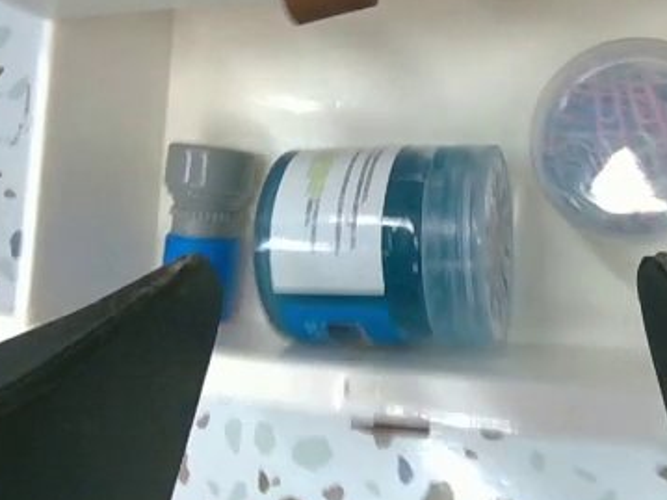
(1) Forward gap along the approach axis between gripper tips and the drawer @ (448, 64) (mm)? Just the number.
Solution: 129
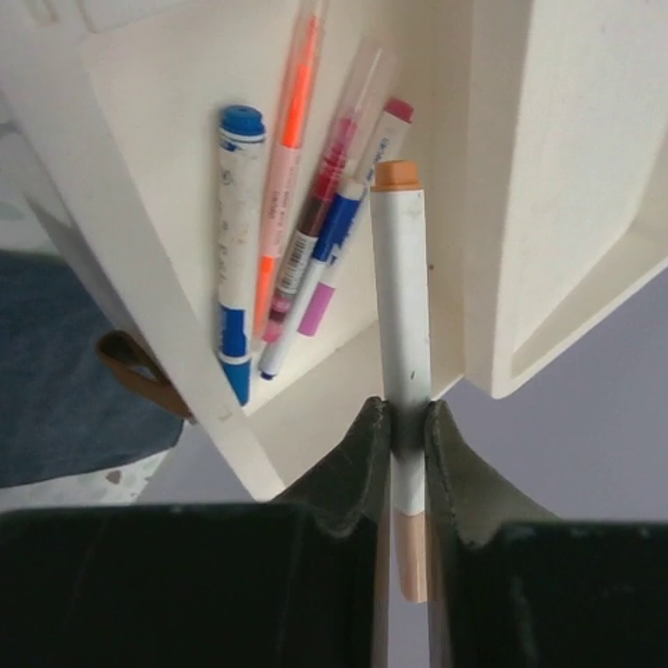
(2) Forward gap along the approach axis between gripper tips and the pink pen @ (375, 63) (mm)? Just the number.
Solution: 149
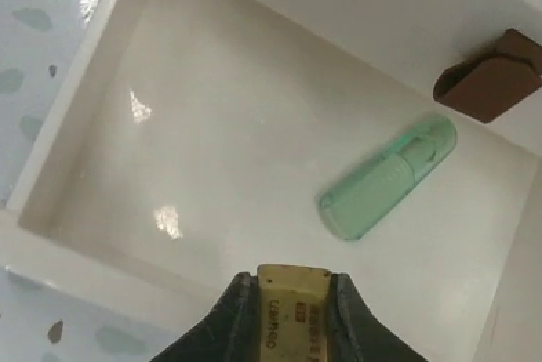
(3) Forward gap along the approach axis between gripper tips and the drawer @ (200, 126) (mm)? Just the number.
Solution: 120
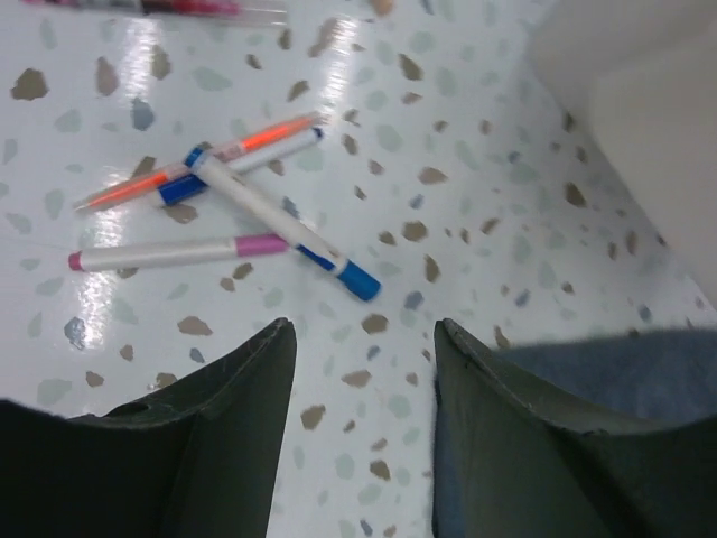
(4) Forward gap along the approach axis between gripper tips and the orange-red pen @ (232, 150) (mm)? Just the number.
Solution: 148
